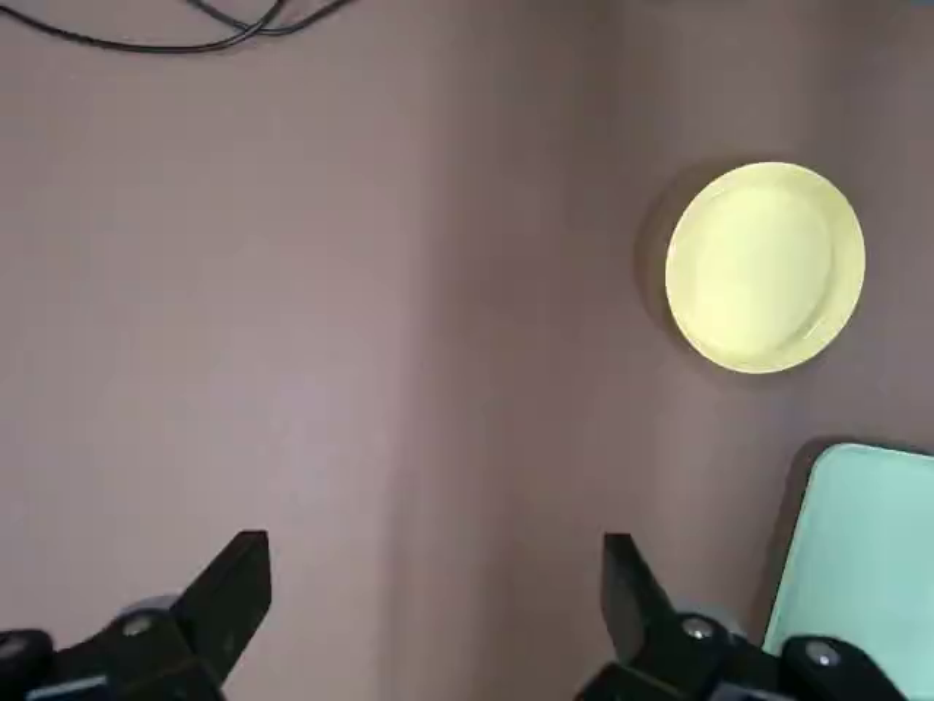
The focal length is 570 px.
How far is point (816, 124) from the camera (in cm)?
50.4
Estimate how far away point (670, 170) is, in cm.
50.1
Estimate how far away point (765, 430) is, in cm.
54.1
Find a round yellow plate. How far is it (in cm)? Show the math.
Location: (766, 254)
Endpoints: (765, 162), (765, 371)
Size in the image = 371 - 162 = 209 px
Real size ≈ 18.5 cm
Distance = focal length * real size / size in the image = 570 * 18.5 / 209 = 50.5 cm
